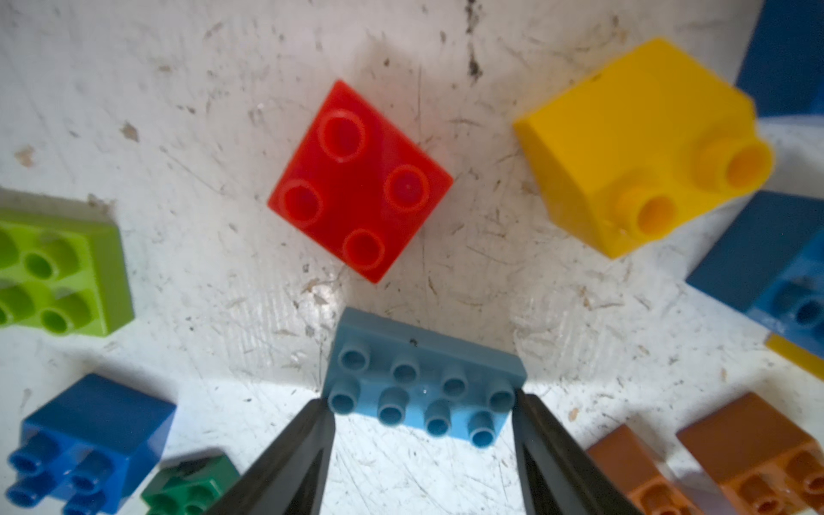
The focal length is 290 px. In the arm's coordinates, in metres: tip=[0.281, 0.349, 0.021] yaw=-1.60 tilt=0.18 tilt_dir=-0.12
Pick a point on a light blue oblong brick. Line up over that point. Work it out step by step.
Light blue oblong brick: pixel (424, 383)
Going straight down, the gripper lands at: (420, 416)
Offset right in the picture ≈ 0.001 m
Offset up in the picture ≈ 0.012 m
Picture right, in the arm's axes = (cos(yaw), sin(yaw)) = (cos(-1.60), sin(-1.60)) = (-0.029, -1.000)
Picture up, in the arm's axes = (-sin(yaw), cos(yaw)) = (1.000, -0.029)
Move = offset right × picture right + offset up × picture up = 0.001 × (-0.029, -1.000) + 0.012 × (1.000, -0.029) = (0.012, -0.001) m
Goal = tip + move = (0.281, 0.349) + (0.012, -0.001) = (0.293, 0.348) m
Length of the move = √(0.012² + (-0.001)²) = 0.012 m
Lined up before the move (within 0.02 m)? 0.012 < 0.02, so yes
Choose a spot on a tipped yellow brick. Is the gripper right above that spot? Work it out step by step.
Tipped yellow brick: pixel (638, 147)
Going straight down, the gripper lands at: (420, 416)
Offset right in the picture ≈ 0.043 m
Offset up in the picture ≈ 0.078 m
Picture right, in the arm's axes = (cos(yaw), sin(yaw)) = (cos(-1.60), sin(-1.60)) = (-0.029, -1.000)
Picture up, in the arm's axes = (-sin(yaw), cos(yaw)) = (1.000, -0.029)
Move = offset right × picture right + offset up × picture up = 0.043 × (-0.029, -1.000) + 0.078 × (1.000, -0.029) = (0.077, -0.045) m
Goal = tip + move = (0.281, 0.349) + (0.077, -0.045) = (0.358, 0.304) m
Length of the move = √(0.077² + (-0.045)²) = 0.089 m
Lined up (within 0.02 m)? 0.089 ≥ 0.02, so no
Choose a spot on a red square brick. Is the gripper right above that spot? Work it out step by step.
Red square brick: pixel (360, 180)
Going straight down, the gripper lands at: (420, 416)
Offset right in the picture ≈ -0.014 m
Offset up in the picture ≈ 0.072 m
Picture right, in the arm's axes = (cos(yaw), sin(yaw)) = (cos(-1.60), sin(-1.60)) = (-0.029, -1.000)
Picture up, in the arm's axes = (-sin(yaw), cos(yaw)) = (1.000, -0.029)
Move = offset right × picture right + offset up × picture up = -0.014 × (-0.029, -1.000) + 0.072 × (1.000, -0.029) = (0.072, 0.012) m
Goal = tip + move = (0.281, 0.349) + (0.072, 0.012) = (0.353, 0.361) m
Length of the move = √(0.072² + 0.012²) = 0.073 m
Lined up (within 0.02 m)? 0.073 ≥ 0.02, so no
